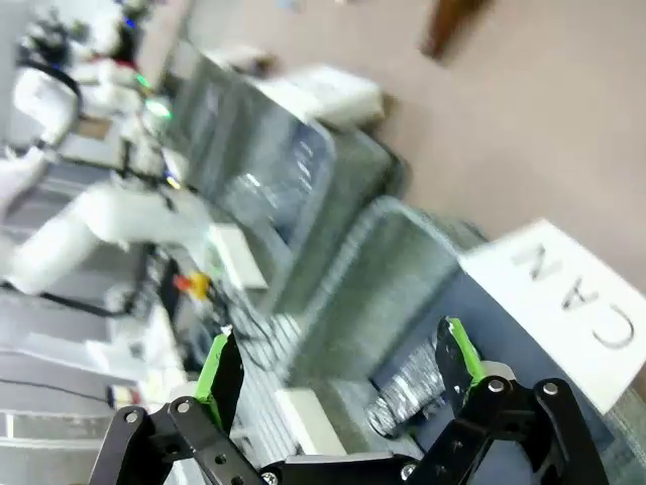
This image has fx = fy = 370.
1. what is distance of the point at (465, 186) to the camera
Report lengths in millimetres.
Approximately 283 mm.
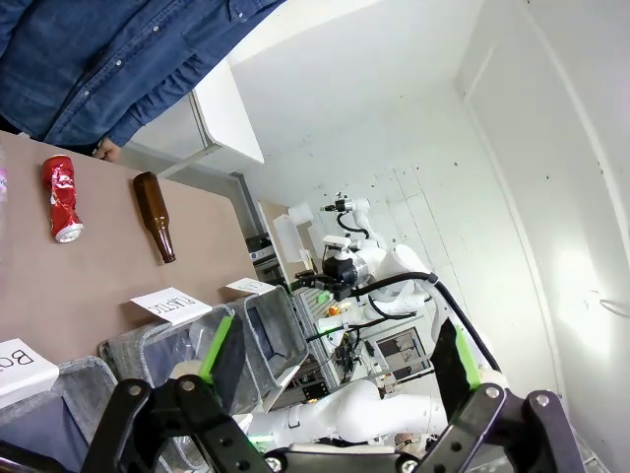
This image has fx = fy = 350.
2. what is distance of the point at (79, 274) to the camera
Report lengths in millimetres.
Approximately 447 mm.
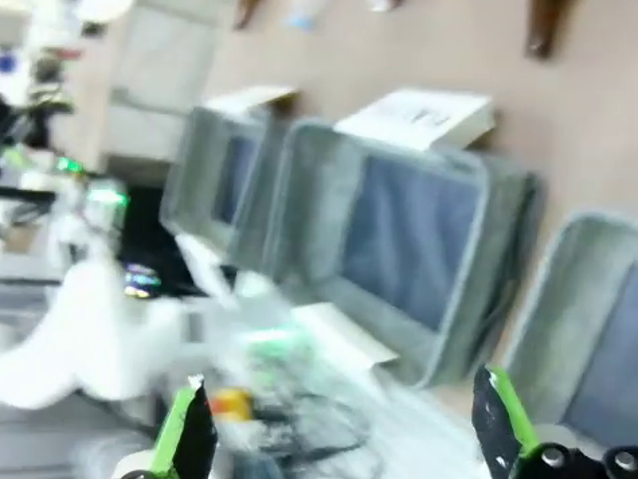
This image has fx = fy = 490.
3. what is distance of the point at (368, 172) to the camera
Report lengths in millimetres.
Approximately 558 mm.
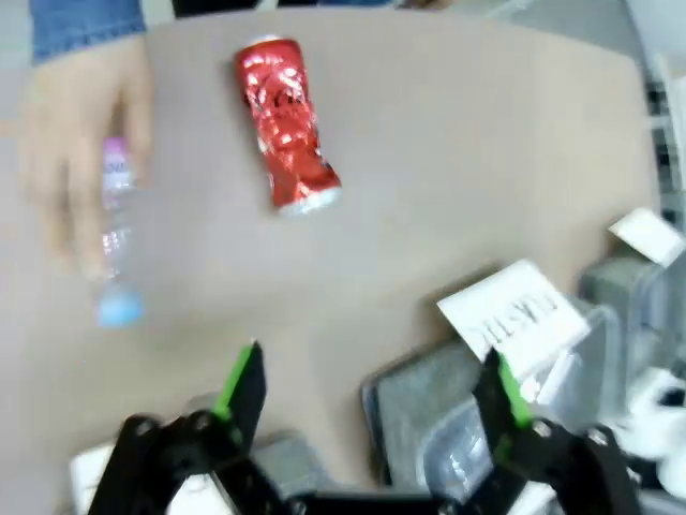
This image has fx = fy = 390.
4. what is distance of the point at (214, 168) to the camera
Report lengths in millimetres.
Approximately 225 mm.
